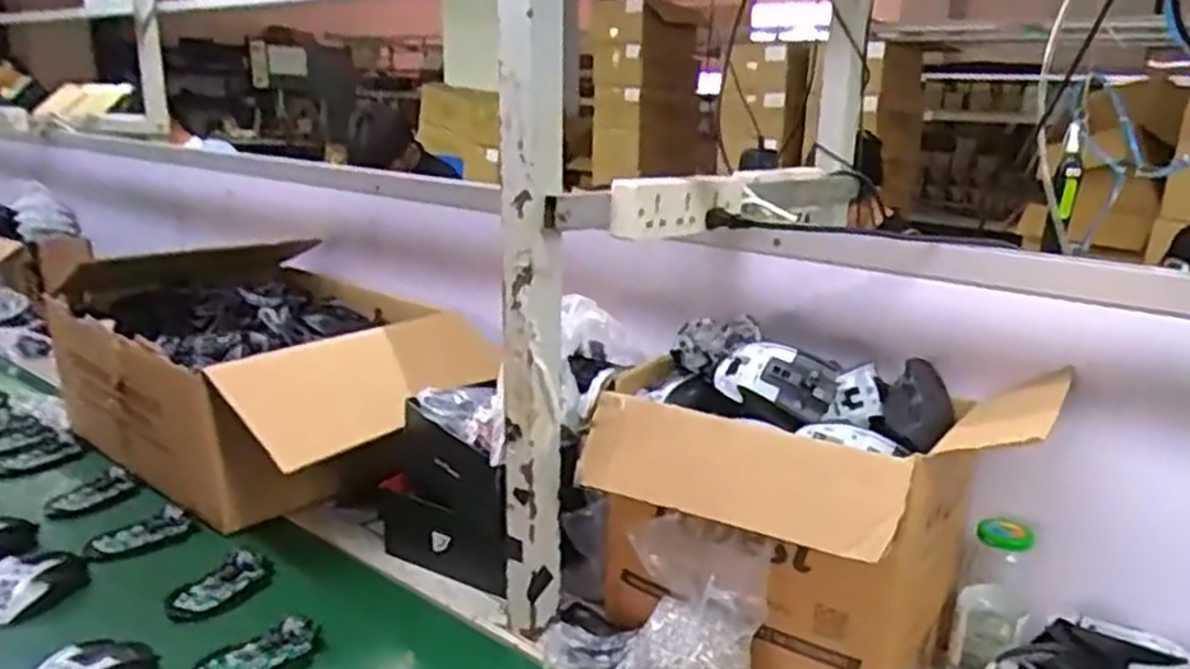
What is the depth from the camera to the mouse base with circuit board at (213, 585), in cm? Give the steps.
Edge pixels: (172, 620), (266, 558)
Actual span across the line of sight ~ 11.8 cm
Span in the image = sqrt((266 - 172)**2 + (620 - 558)**2) = 113 px
Focal length ~ 860 px
Distance = focal length * actual span / span in the image = 860 * 11.8 / 113 = 89.8 cm
